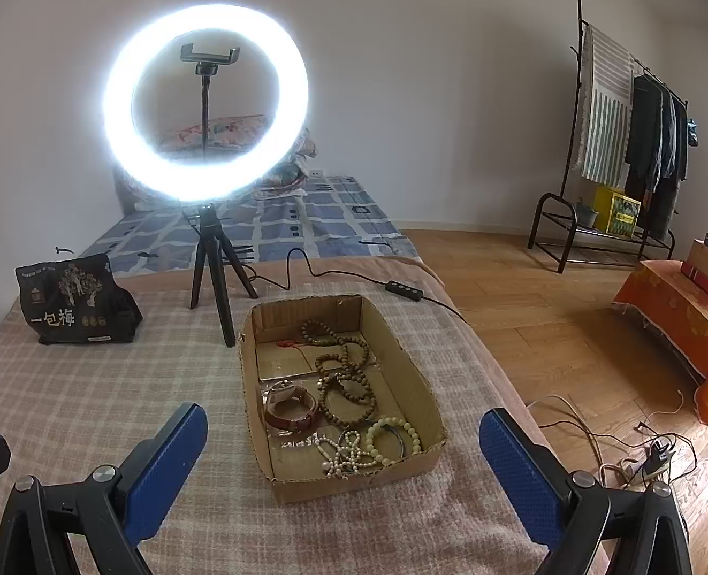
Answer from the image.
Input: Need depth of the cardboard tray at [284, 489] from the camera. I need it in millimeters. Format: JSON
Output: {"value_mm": 222}
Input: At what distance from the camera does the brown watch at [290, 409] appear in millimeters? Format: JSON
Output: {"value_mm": 351}
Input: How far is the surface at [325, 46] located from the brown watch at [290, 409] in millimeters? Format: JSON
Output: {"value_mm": 1665}
